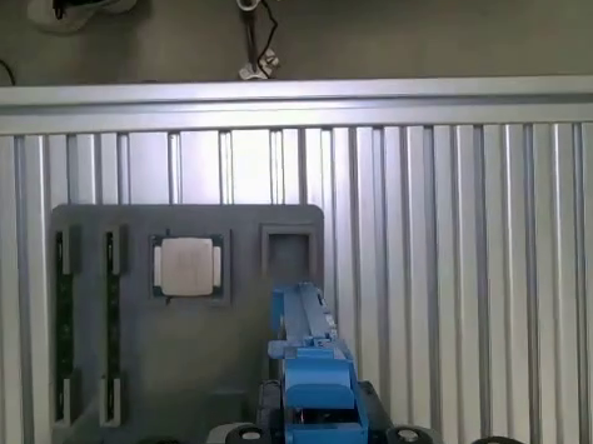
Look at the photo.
The z-distance from the camera to the point at (146,25) is one hundred twenty centimetres.
The z-distance from the camera to the point at (523,29) is one hundred twenty-seven centimetres.
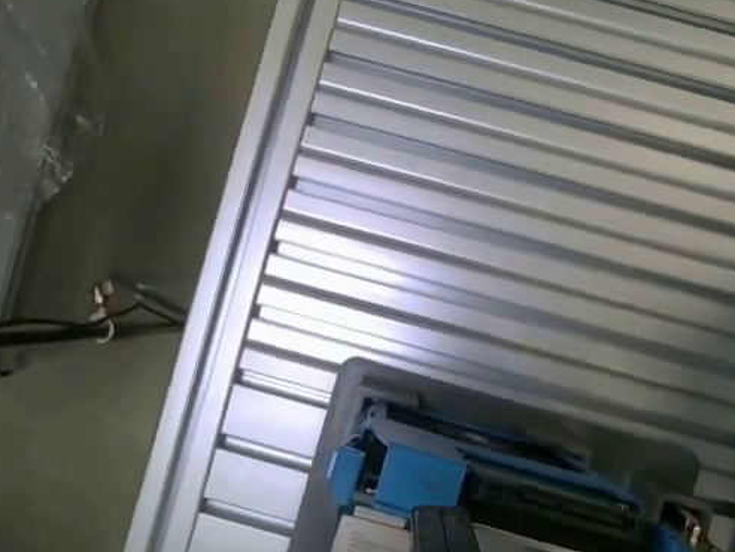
The z-distance from the camera to the point at (263,369) is thirty-five centimetres.
The z-distance from the camera to the point at (2,249) is one hundred thirteen centimetres.
